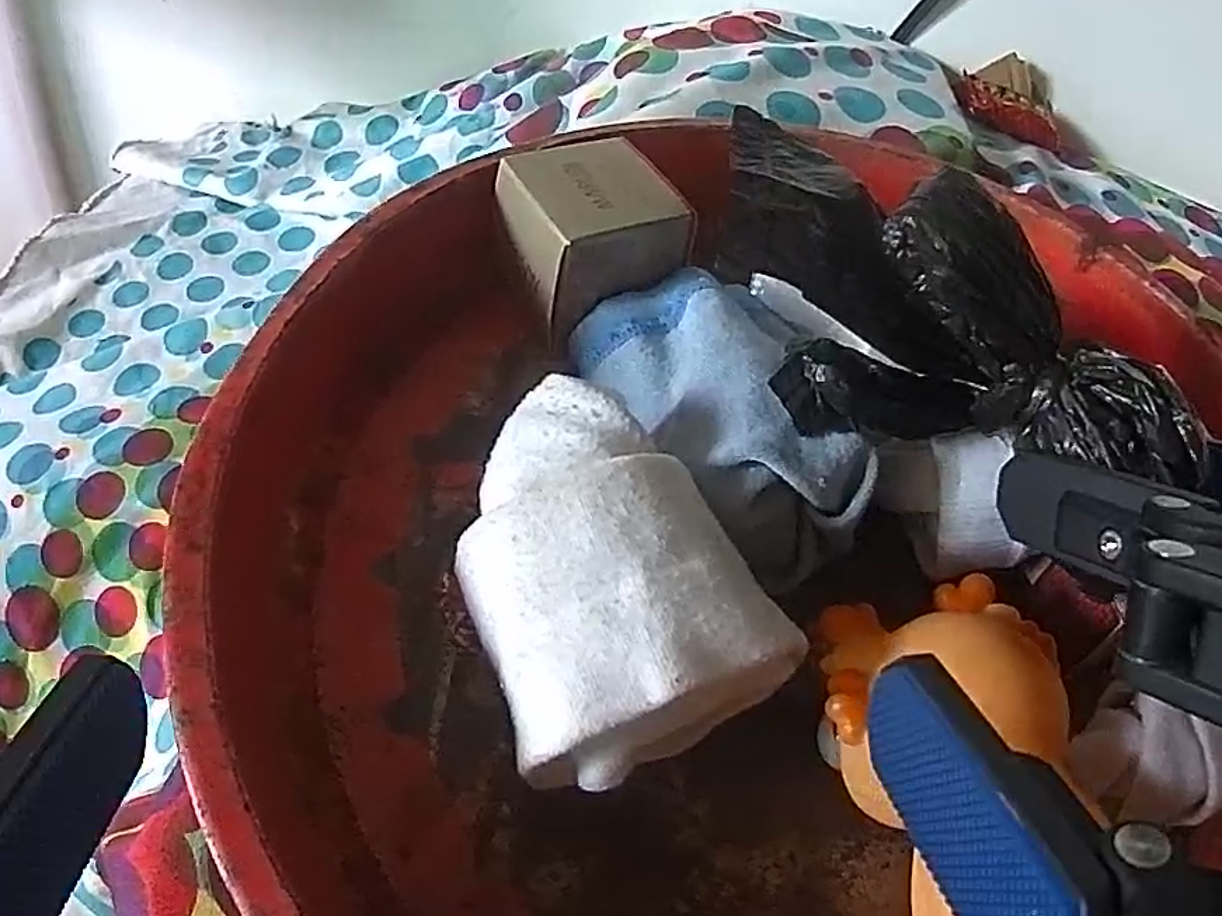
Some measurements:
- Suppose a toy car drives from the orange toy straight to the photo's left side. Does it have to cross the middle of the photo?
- yes
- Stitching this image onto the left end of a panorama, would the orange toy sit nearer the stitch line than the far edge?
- yes
